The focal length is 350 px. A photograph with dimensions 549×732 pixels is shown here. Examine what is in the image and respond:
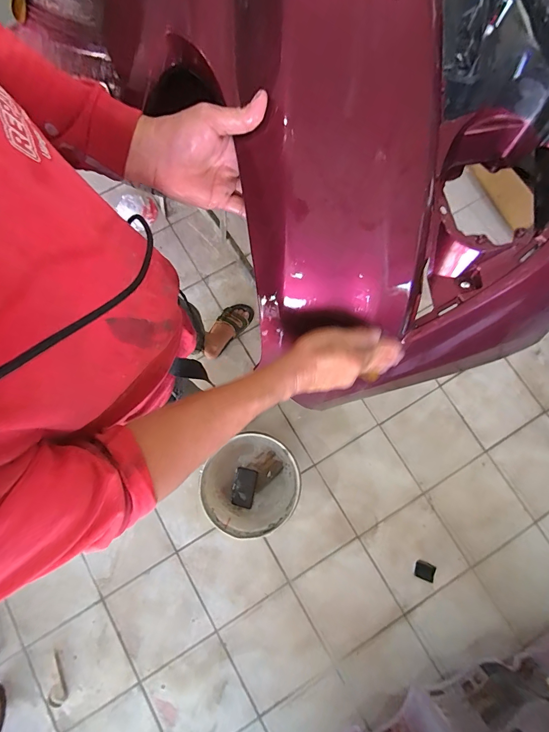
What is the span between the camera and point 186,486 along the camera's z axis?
1.244 meters

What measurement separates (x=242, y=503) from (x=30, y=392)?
1010mm

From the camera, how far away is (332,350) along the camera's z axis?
415mm

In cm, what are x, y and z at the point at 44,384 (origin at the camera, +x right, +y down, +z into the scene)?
(-15.7, 1.3, 23.6)

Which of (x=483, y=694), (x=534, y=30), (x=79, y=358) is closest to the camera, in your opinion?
(x=79, y=358)

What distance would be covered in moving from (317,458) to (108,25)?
122.6 centimetres

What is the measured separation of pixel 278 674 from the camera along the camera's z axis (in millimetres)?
1156

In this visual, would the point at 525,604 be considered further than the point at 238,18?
Yes

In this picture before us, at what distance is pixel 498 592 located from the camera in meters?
1.209

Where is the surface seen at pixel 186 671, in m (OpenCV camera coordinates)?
(-0.291, 1.008, 1.141)

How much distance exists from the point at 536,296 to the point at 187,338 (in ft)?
1.604

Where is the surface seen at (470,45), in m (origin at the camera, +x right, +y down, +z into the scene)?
(0.204, -0.333, 0.359)

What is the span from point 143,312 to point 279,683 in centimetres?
137.3

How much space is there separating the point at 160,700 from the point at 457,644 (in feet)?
3.297

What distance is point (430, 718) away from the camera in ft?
2.934

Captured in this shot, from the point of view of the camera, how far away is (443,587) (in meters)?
1.216

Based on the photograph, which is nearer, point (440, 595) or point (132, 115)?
point (132, 115)

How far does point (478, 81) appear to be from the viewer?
1.220 ft

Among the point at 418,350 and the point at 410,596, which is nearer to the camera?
the point at 418,350

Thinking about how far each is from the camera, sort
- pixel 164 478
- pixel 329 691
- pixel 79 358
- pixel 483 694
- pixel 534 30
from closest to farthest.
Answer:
1. pixel 79 358
2. pixel 164 478
3. pixel 534 30
4. pixel 483 694
5. pixel 329 691

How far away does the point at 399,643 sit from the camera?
115.9 cm

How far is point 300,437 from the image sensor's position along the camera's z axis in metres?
1.328

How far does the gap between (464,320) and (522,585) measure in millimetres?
1281
